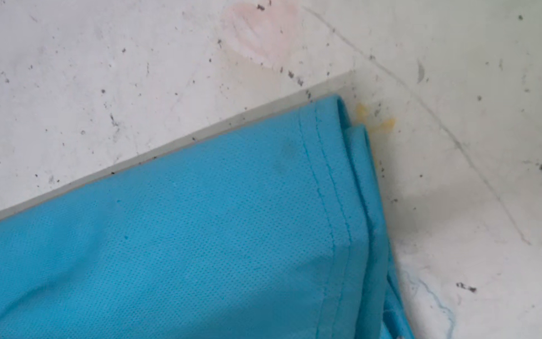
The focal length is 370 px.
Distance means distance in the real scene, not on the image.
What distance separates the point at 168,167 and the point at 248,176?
42 millimetres

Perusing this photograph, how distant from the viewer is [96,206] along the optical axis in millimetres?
207

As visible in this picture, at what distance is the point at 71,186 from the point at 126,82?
6.4 cm

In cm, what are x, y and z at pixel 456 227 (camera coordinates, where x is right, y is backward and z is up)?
(7.8, -14.5, -2.3)

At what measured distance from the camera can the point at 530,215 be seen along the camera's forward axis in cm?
13.3

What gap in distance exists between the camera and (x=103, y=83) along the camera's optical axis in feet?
0.715

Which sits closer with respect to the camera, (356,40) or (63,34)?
(356,40)

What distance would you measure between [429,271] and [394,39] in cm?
9.3

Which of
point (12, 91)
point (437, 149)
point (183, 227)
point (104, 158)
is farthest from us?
point (12, 91)

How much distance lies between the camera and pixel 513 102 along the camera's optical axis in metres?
0.137

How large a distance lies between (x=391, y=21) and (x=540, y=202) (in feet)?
0.300

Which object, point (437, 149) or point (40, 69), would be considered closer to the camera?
point (437, 149)

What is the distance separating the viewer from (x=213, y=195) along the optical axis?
181mm

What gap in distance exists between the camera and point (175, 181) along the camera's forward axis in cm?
18.8

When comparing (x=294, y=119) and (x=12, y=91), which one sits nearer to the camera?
(x=294, y=119)

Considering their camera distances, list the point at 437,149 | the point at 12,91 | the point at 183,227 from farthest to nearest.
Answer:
the point at 12,91 > the point at 183,227 > the point at 437,149

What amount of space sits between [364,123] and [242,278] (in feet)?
0.286

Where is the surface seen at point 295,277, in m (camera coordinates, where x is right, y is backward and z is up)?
(0.012, -0.167, -0.047)

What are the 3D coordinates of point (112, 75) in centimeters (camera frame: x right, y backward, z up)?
(-7.9, -21.6, 4.3)

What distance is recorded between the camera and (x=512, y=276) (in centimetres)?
13.5

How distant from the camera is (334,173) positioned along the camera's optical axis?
156mm

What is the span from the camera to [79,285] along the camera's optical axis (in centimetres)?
21.2

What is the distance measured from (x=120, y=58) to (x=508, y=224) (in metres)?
0.200
